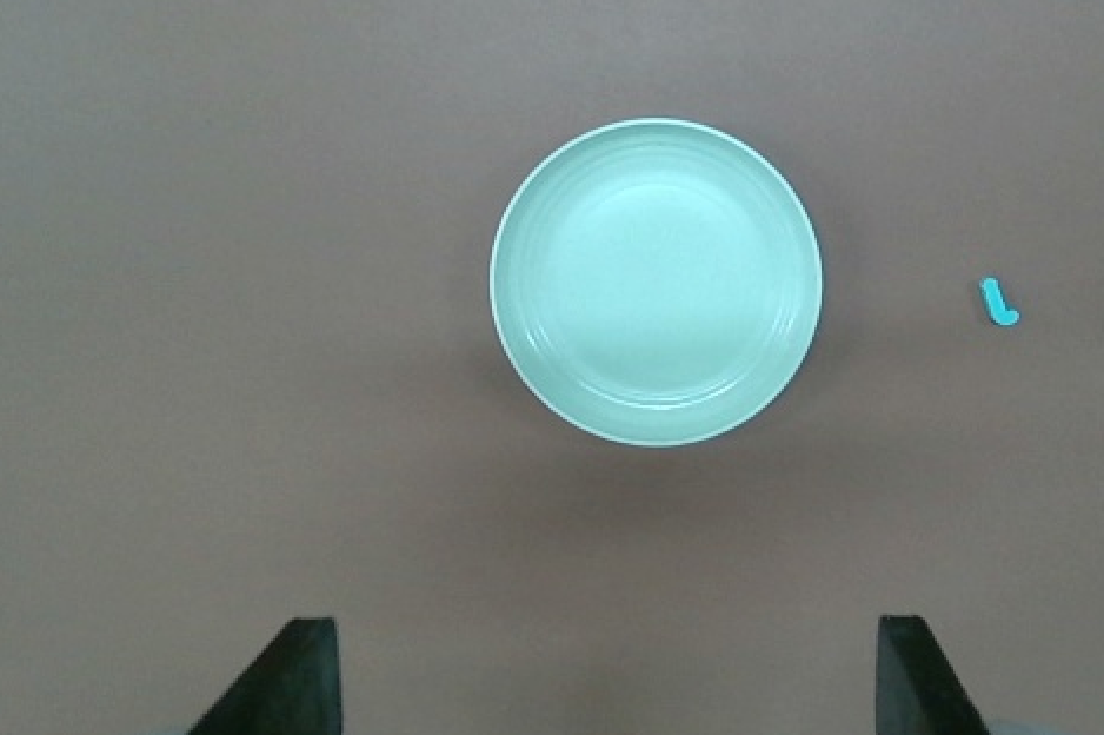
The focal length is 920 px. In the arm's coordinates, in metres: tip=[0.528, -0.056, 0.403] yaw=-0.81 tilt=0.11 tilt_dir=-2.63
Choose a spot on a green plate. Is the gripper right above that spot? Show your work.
Green plate: pixel (653, 269)
Going straight down, the gripper lands at: (669, 262)
Gap right in the image ~ -0.010 m
Gap up in the image ~ -0.004 m
Image right, in the arm's axes = (cos(yaw), sin(yaw)) = (cos(-0.81), sin(-0.81)) = (0.689, -0.724)
Image up, in the arm's axes = (-sin(yaw), cos(yaw)) = (0.724, 0.689)
Move = gap right * image right + gap up * image up = -0.010 * (0.689, -0.724) + (-0.004) * (0.724, 0.689) = (-0.010, 0.004) m
New position = tip + move = (0.528, -0.056) + (-0.010, 0.004) = (0.518, -0.052) m
Length of the move = sqrt((-0.010)**2 + 0.004**2) = 0.011 m
Lined up (within 0.02 m)? 0.011 < 0.02, so yes
